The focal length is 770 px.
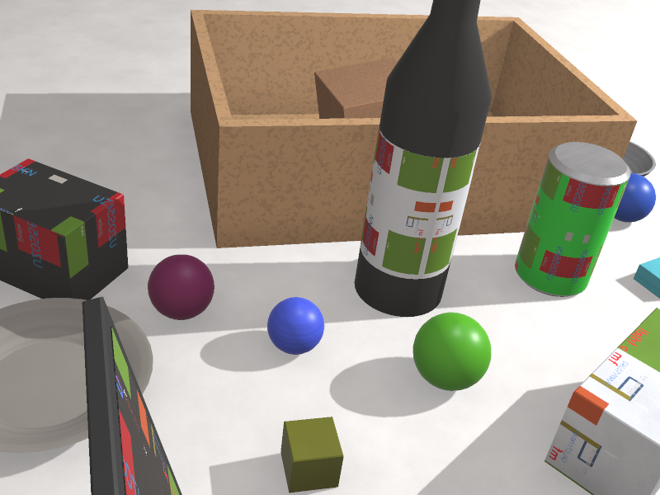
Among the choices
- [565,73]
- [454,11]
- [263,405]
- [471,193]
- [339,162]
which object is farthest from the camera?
[565,73]

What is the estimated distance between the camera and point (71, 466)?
0.48m

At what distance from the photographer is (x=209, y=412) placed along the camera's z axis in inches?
20.81

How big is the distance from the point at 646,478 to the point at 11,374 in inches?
16.57

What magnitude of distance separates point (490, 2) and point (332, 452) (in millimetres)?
1046

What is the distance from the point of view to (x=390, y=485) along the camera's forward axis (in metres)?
0.50

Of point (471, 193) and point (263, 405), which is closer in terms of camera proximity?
point (263, 405)

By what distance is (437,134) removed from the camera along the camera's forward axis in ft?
1.75

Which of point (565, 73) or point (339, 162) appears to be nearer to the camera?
point (339, 162)

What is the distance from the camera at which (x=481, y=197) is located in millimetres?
714

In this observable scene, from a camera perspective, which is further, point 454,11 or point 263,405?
point 263,405

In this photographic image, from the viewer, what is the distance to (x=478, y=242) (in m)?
0.73

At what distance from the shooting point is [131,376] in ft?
1.02

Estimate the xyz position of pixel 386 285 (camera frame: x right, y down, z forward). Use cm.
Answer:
(4.5, 3.0, 61.7)

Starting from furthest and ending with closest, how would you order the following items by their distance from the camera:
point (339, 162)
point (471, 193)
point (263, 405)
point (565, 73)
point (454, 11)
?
1. point (565, 73)
2. point (471, 193)
3. point (339, 162)
4. point (263, 405)
5. point (454, 11)

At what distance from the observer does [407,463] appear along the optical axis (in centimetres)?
51.2

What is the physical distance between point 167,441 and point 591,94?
1.696 ft

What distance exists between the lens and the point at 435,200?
22.26 inches

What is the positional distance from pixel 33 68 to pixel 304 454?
66.7 centimetres

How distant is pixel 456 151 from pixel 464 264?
18.0 cm

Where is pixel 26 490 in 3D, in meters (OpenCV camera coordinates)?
(-0.183, 0.147, 0.465)

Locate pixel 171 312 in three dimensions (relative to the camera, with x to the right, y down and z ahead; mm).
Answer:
(-119, 48, 576)

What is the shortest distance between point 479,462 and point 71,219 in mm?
338
